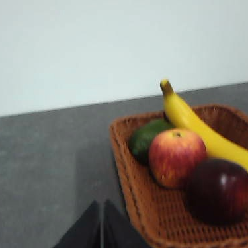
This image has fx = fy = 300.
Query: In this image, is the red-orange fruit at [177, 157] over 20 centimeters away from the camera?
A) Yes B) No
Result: A) Yes
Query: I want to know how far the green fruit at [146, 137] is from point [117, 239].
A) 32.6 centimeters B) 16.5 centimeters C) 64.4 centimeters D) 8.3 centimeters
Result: A) 32.6 centimeters
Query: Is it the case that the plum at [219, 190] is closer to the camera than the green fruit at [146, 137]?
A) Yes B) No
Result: A) Yes
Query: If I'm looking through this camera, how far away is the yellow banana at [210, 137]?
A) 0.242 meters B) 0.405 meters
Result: B) 0.405 meters
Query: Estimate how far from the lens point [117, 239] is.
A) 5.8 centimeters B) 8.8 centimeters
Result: B) 8.8 centimeters
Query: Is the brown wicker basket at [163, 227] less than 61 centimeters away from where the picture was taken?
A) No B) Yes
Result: B) Yes
